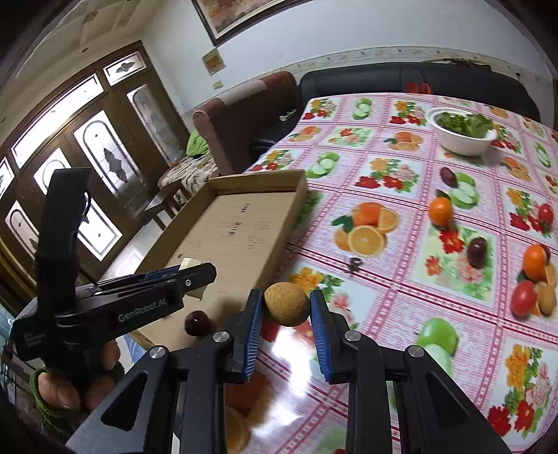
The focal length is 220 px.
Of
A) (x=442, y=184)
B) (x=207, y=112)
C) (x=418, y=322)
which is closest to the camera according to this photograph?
(x=418, y=322)

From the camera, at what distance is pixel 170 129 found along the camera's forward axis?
8.523 feet

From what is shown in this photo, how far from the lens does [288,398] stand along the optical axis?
0.471ft

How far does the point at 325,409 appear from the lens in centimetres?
12.8

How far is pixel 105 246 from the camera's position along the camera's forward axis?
86.10 inches

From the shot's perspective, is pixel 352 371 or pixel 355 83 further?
pixel 355 83

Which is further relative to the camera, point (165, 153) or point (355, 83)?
point (165, 153)

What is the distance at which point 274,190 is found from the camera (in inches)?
13.73

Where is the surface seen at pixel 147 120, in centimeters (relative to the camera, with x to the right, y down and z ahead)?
(-195.4, -171.3, 224.7)

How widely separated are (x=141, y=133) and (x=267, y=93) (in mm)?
2073

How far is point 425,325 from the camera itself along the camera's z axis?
0.147 m

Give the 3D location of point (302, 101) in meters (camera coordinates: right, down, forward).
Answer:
(0.142, -1.087, 1.427)

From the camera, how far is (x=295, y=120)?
1.426 m

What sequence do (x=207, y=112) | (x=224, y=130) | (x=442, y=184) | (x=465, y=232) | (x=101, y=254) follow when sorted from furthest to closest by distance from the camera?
1. (x=101, y=254)
2. (x=224, y=130)
3. (x=207, y=112)
4. (x=442, y=184)
5. (x=465, y=232)

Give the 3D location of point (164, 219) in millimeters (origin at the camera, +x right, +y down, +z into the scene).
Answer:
(-1440, -247, 2274)

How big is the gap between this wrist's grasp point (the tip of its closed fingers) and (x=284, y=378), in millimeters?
87

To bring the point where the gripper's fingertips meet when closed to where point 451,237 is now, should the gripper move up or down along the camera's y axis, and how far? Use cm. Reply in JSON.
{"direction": "up", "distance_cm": 4.0}

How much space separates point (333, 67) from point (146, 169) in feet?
8.715

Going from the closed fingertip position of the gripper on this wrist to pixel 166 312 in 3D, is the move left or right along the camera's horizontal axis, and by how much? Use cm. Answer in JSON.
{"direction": "left", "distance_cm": 7.2}

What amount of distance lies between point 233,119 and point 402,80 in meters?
1.147

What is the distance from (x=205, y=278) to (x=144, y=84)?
136.40 inches

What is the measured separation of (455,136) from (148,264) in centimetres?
52.9

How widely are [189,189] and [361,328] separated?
6.832 ft

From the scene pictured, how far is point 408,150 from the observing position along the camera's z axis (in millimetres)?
319

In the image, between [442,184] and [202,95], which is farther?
[202,95]

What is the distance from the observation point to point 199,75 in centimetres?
195.4

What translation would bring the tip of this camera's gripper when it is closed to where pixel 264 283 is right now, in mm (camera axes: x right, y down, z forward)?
(-21, 5, 80)
